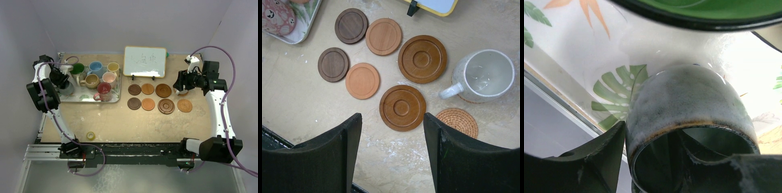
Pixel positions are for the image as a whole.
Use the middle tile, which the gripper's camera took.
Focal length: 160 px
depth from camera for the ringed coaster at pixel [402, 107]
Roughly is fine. About 37 cm.
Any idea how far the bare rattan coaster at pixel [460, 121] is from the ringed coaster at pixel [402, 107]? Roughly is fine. About 13 cm.
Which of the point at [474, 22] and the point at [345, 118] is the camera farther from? The point at [345, 118].
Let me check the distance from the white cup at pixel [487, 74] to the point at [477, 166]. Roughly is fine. About 32 cm.
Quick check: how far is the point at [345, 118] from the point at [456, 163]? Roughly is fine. About 37 cm.
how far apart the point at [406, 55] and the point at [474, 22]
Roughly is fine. About 16 cm.
